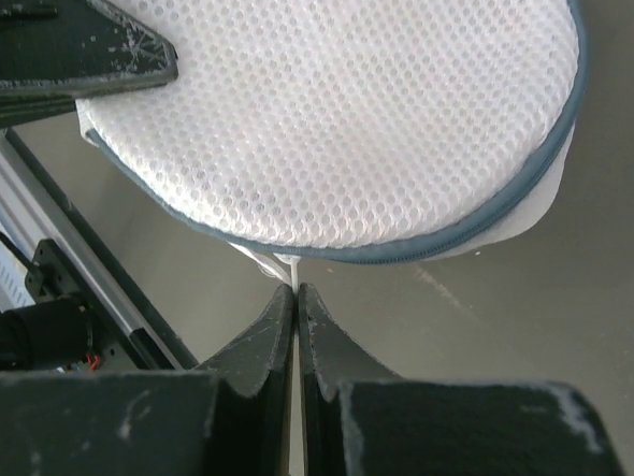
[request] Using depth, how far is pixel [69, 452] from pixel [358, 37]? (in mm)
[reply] 148
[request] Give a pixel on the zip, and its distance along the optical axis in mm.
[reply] [448, 244], 135 mm
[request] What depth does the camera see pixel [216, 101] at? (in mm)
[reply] 135
